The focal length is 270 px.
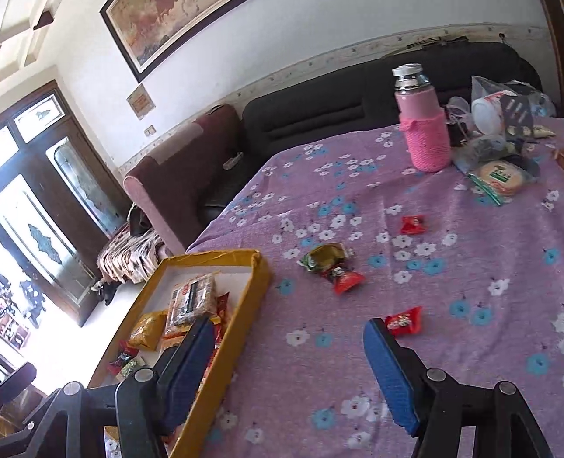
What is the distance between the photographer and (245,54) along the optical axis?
1.608m

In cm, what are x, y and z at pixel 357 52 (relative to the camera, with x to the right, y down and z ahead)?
(45.3, -109.8, 134.9)

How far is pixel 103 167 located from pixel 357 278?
142.15 inches

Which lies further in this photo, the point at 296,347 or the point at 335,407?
the point at 296,347

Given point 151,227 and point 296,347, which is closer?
point 296,347

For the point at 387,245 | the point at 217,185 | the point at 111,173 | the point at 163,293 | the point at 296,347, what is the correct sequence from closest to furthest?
the point at 296,347
the point at 387,245
the point at 163,293
the point at 217,185
the point at 111,173

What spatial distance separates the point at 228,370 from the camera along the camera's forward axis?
0.273 m

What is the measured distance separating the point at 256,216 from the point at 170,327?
275 mm

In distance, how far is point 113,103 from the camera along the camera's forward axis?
227.4 centimetres

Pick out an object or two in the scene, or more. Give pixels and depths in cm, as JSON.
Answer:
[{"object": "red candy", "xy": [404, 320], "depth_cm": 22.9}]

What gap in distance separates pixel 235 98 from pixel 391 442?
212.4 cm

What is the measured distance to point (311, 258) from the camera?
34.8 cm

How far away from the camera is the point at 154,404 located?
61mm

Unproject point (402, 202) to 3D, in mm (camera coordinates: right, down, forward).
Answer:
(181, -42, 377)

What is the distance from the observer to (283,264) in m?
0.402

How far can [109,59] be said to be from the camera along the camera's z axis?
188.3 centimetres

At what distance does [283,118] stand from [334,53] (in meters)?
0.544

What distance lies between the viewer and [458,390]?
57 mm
